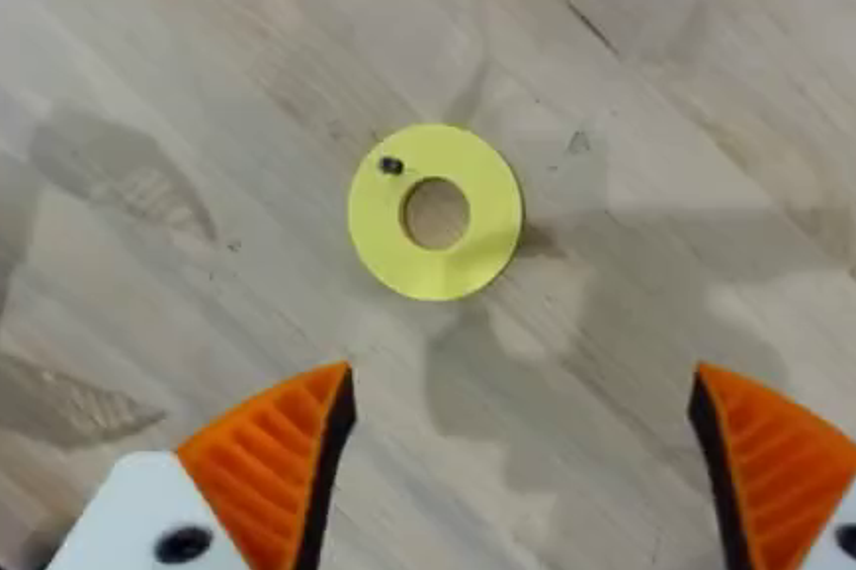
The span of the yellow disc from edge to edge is 8.7 centimeters.
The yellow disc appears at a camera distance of 36.0 centimeters.
